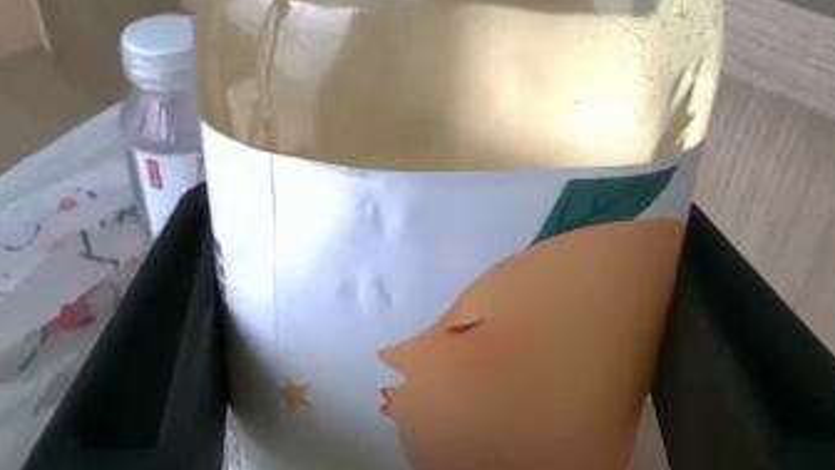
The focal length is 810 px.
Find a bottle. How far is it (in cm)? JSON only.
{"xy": [463, 6], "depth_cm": 7.7}
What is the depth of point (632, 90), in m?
0.082
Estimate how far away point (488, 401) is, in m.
0.092
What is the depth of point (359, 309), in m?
0.088
